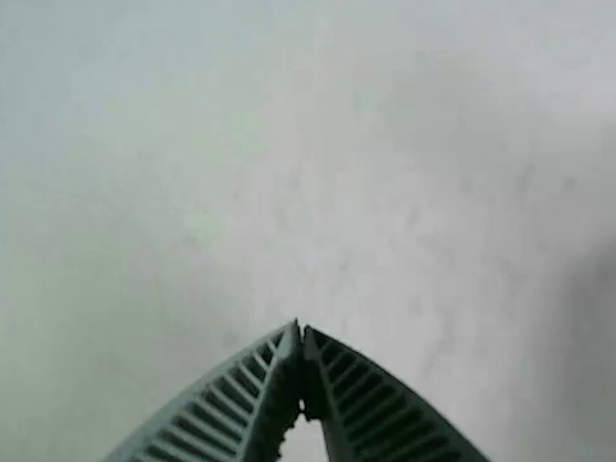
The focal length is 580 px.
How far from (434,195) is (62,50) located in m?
0.186

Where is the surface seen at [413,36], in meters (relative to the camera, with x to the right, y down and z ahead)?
(0.046, -0.085, 0.254)

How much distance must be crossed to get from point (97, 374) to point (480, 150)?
16.5 centimetres

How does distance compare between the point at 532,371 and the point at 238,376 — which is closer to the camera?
the point at 238,376

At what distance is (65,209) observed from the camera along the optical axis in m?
0.238

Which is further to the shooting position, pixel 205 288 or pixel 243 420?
pixel 205 288

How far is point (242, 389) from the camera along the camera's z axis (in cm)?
10.7

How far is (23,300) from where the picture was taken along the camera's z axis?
0.224 metres

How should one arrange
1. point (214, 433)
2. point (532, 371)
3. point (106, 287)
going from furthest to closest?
point (106, 287) > point (532, 371) > point (214, 433)

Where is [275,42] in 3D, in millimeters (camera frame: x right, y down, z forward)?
(-14, -85, 263)

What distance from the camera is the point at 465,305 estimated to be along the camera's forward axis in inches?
7.96

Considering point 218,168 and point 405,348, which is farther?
point 218,168

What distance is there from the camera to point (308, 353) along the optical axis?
12.2cm

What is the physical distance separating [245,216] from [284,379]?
0.118 metres

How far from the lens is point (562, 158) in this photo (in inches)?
8.65

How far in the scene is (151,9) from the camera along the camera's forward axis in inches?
11.06

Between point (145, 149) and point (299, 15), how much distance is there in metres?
0.093

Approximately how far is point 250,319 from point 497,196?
0.336 ft

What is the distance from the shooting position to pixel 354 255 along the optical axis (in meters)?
0.215

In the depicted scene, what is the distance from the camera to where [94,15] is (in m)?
0.283

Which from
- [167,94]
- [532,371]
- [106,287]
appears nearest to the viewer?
[532,371]

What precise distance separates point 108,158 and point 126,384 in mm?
95

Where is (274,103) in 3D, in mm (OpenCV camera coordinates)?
(-14, -55, 248)
